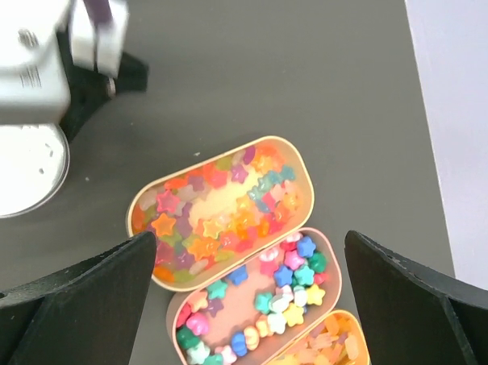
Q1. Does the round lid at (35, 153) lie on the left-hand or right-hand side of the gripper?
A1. left

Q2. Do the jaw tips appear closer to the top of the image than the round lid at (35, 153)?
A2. no

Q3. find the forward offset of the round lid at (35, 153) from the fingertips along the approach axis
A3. 3.1 inches

